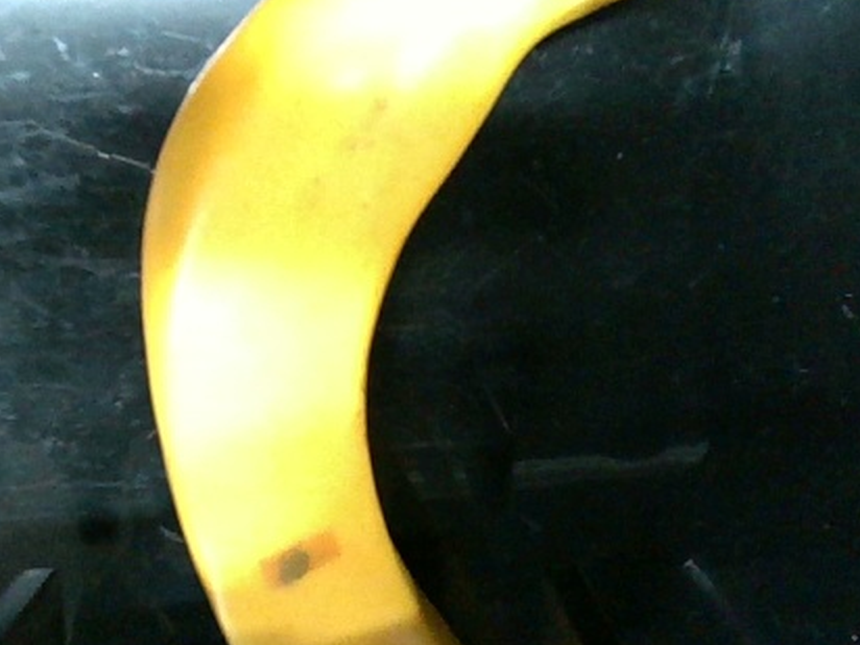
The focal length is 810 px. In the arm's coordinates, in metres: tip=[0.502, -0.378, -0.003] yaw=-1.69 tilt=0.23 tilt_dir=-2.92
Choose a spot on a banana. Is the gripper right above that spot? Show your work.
Banana: pixel (343, 101)
Spot straight below the gripper: (306, 584)
Offset right in the picture ≈ 0.007 m
Offset up in the picture ≈ 0.099 m
Picture right, in the arm's axes = (cos(yaw), sin(yaw)) = (cos(-1.69), sin(-1.69)) = (-0.119, -0.993)
Picture up, in the arm's axes = (-sin(yaw), cos(yaw)) = (0.993, -0.119)
Move = offset right * picture right + offset up * picture up = 0.007 * (-0.119, -0.993) + 0.099 * (0.993, -0.119) = (0.097, -0.019) m
New position = tip + move = (0.502, -0.378) + (0.097, -0.019) = (0.599, -0.397) m
Distance to move = sqrt(0.097^2 + (-0.019)^2) = 0.099 m
Lined up (within 0.02 m)? 0.099 >= 0.02, so no
